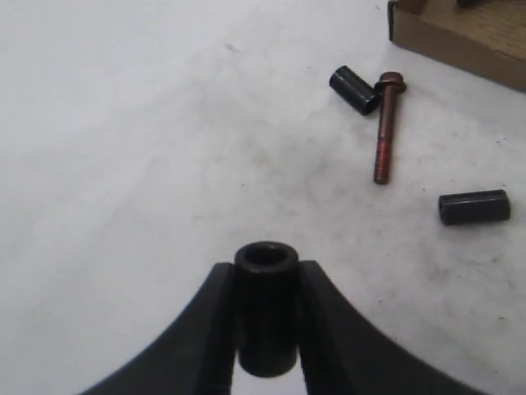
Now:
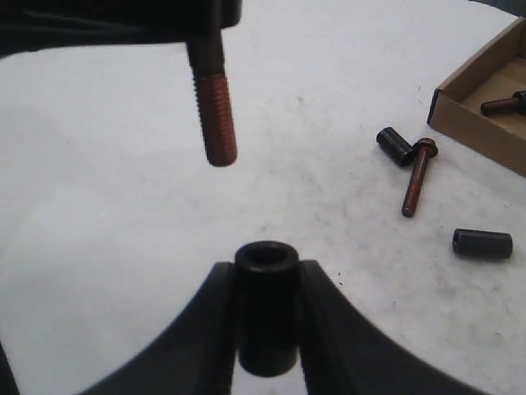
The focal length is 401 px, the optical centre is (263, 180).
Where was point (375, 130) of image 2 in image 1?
[327, 69]
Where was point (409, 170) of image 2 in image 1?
[376, 119]
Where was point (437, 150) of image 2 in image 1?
[405, 85]
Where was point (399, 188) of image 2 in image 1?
[367, 148]
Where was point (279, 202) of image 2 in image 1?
[233, 199]
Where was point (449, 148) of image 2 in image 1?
[420, 72]
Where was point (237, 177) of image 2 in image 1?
[180, 177]
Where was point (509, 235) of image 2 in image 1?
[503, 192]
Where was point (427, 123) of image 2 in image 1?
[390, 39]
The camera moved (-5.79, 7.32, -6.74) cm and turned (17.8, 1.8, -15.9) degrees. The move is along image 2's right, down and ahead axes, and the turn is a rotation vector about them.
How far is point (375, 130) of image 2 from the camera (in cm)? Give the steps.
In image 1: (327, 69)
Lens distortion: small
Without the rotation = (327, 69) rotated by (-17.8, -1.8, 15.9) degrees = (323, 214)
Shift in y = 214 - 130 = 84 px
Pixels from centre = 214 - 180 = 34 px
Depth = (focal length * move down - pixels from centre * move ahead) / shift = (401 * 7.32 - 34 * (-6.74)) / 84 = (2935.32 - (-229.16)) / 84 = 3164.48 / 84 = 37.7 cm
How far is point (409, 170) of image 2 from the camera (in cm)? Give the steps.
In image 1: (376, 119)
Lens distortion: small
Without the rotation = (376, 119) rotated by (-17.8, -1.8, 15.9) degrees = (359, 275)
Shift in y = 275 - 170 = 105 px
Pixels from centre = 275 - 180 = 95 px
Depth = (focal length * move down - pixels from centre * move ahead) / shift = (401 * 7.32 - 95 * (-6.74)) / 105 = (2935.32 - (-640.3)) / 105 = 3575.62 / 105 = 34.1 cm
